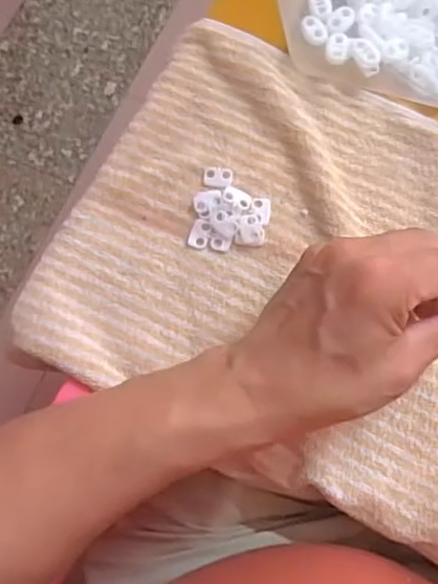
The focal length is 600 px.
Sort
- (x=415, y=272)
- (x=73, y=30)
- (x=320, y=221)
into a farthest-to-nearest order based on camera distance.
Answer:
(x=73, y=30)
(x=320, y=221)
(x=415, y=272)

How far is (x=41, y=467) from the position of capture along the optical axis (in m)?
0.29

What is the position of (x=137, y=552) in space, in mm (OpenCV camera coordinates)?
(-49, 158, 384)

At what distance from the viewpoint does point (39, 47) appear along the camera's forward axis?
1.02 metres

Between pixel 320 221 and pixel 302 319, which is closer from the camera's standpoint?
pixel 302 319

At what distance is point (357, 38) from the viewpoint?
1.227 feet

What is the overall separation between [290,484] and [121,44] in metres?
0.87

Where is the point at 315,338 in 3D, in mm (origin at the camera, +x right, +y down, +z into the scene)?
(44, 21, 268)

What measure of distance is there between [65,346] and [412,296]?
0.659ft

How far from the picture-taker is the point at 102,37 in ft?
3.33

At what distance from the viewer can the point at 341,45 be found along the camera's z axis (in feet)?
1.22

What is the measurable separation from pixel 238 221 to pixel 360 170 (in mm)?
86

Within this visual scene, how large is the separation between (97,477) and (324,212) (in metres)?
0.19

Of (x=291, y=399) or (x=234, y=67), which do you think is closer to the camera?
(x=291, y=399)

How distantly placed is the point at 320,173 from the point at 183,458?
188 mm

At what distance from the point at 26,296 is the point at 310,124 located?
0.677 feet

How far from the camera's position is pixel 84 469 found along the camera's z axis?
286 mm

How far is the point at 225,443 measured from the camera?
0.911 ft

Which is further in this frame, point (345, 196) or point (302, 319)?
point (345, 196)

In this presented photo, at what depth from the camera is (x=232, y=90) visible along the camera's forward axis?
397 millimetres

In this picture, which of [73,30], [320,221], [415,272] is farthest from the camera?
[73,30]

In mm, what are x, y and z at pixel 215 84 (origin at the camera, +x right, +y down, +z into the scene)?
(-2, -142, 402)

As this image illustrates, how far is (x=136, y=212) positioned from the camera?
0.38 metres
